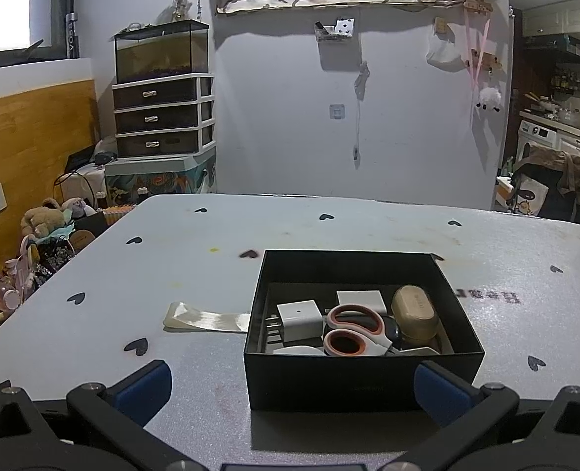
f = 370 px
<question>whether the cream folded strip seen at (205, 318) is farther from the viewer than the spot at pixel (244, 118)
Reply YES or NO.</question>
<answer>NO.</answer>
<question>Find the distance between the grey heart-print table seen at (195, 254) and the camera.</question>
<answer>Roughly 0.569 m.</answer>
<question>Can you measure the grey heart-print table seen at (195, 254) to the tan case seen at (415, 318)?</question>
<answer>Straight line: 0.356 m.</answer>
